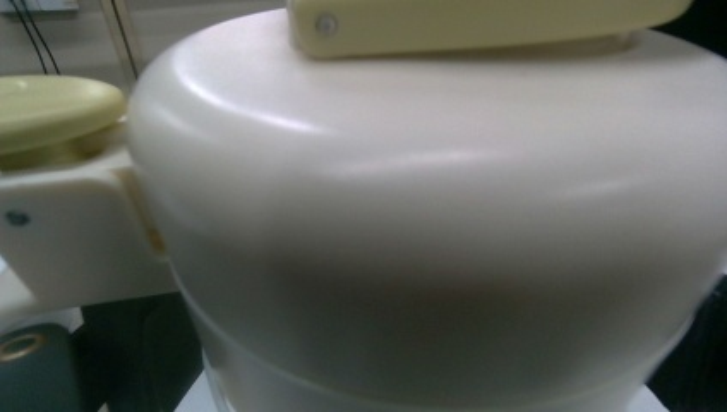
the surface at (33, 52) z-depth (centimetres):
103.7
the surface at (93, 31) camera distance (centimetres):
111.0
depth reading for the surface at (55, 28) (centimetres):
104.8
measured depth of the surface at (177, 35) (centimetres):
127.2
